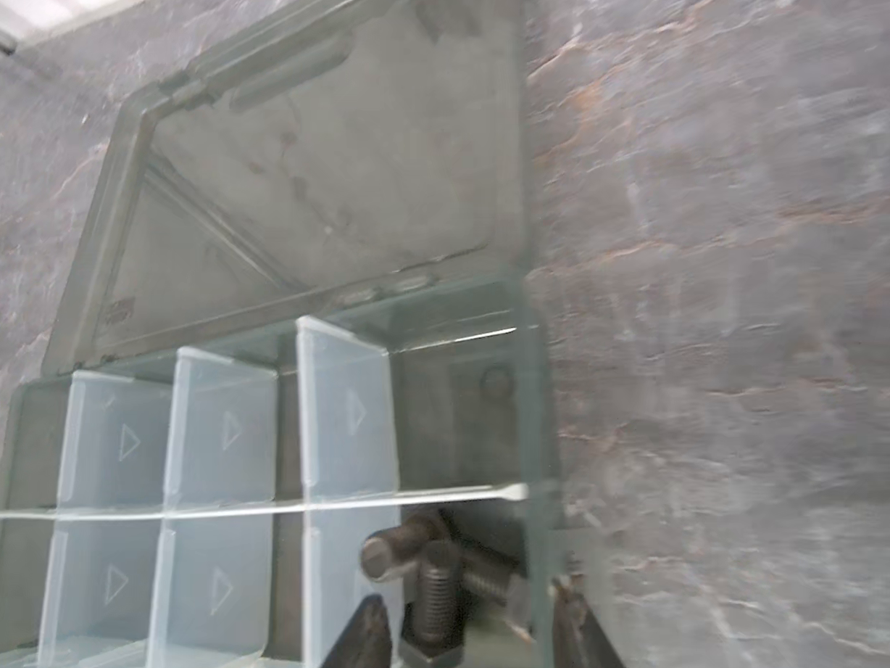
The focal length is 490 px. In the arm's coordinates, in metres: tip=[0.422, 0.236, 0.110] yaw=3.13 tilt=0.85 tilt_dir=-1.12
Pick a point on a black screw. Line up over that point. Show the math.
Black screw: pixel (438, 578)
Where the gripper would land: (541, 580)
Gap right in the image ≈ -0.043 m
Gap up in the image ≈ -0.005 m
Image right, in the arm's axes = (cos(yaw), sin(yaw)) = (cos(3.13), sin(3.13)) = (-1.000, 0.012)
Image up, in the arm's axes = (-sin(yaw), cos(yaw)) = (-0.012, -1.000)
Move = gap right × image right + gap up × image up = -0.043 × (-1.000, 0.012) + (-0.005) × (-0.012, -1.000) = (0.043, 0.004) m
Target = tip + move = (0.422, 0.236) + (0.043, 0.004) = (0.465, 0.240) m
Length of the move = √(0.043² + 0.004²) = 0.043 m
Lined up before the move (within 0.02 m)? 0.043 ≥ 0.02, so no
